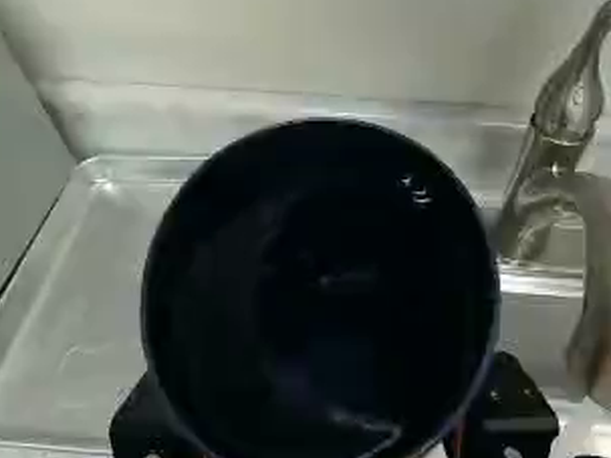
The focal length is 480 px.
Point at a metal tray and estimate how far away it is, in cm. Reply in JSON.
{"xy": [51, 366], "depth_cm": 42.8}
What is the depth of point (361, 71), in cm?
47.9
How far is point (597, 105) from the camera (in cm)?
34.6
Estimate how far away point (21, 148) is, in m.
0.459
